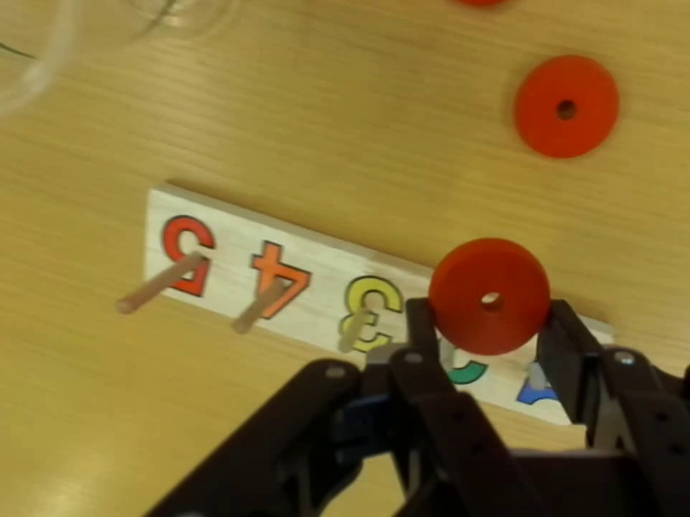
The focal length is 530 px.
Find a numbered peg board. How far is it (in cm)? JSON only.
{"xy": [337, 273], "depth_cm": 23.9}
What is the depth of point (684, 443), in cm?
9.0
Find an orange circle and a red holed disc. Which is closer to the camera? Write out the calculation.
Orange circle: at (567, 101), depth ≈ 19.7 cm
Red holed disc: at (491, 268), depth ≈ 15.7 cm
Comparison: 15.7 < 19.7
Answer: red holed disc
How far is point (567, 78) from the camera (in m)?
0.191
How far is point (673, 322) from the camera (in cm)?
22.9
